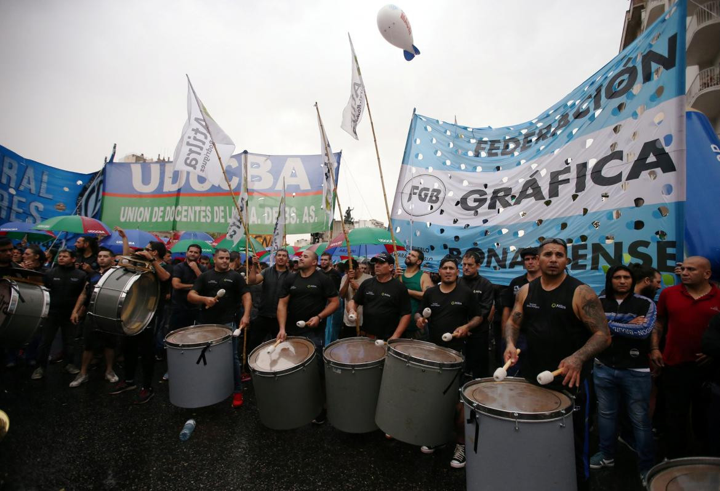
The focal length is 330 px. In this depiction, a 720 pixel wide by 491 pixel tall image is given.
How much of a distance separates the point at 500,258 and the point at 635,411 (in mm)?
2529

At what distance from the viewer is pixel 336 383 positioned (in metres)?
3.29

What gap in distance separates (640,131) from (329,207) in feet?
15.8

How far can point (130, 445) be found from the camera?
3463 millimetres

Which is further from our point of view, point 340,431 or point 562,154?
point 562,154

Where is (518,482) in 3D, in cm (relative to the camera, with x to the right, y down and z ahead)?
(98, 146, 206)

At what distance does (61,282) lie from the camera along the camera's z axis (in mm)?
5461

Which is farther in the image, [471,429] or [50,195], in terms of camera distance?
[50,195]

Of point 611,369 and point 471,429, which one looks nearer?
point 471,429

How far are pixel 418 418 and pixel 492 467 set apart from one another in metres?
0.82

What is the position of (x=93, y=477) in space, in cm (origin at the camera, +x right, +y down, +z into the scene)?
(-236, 206, 296)

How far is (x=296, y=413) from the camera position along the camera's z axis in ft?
11.1

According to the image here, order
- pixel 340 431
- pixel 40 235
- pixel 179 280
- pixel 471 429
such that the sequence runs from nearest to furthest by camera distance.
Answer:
1. pixel 471 429
2. pixel 340 431
3. pixel 179 280
4. pixel 40 235

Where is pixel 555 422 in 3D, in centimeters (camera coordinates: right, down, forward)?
(122, 111, 209)

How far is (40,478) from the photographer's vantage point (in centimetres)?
291

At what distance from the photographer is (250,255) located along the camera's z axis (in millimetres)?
11883

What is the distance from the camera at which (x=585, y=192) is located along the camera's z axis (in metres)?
4.28

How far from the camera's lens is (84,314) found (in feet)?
18.9

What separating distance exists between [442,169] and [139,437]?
5.78m

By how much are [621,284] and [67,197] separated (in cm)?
1724

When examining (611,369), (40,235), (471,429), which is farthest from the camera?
(40,235)

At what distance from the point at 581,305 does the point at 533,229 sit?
255 cm

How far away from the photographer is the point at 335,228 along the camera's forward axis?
2329 inches
